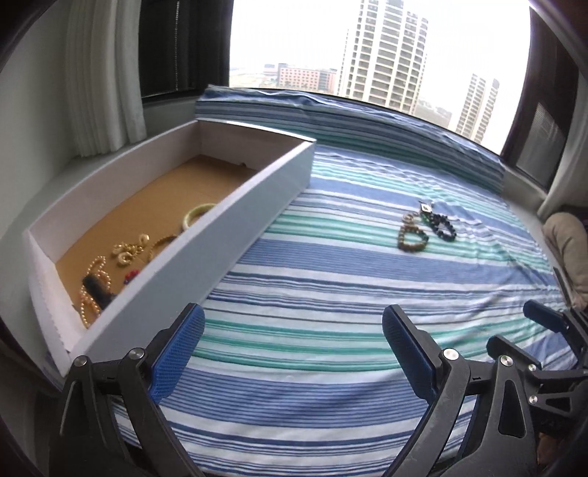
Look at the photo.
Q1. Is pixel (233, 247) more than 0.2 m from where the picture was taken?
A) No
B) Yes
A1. B)

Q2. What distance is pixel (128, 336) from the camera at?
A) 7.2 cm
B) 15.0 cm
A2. B)

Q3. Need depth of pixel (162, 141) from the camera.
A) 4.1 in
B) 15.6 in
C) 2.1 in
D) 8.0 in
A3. B)

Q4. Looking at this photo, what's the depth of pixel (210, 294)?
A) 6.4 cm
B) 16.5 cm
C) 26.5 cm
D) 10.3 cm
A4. C)

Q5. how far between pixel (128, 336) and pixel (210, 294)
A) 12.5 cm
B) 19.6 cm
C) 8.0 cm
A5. A)

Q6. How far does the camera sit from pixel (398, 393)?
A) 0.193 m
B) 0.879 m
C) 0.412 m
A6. A)

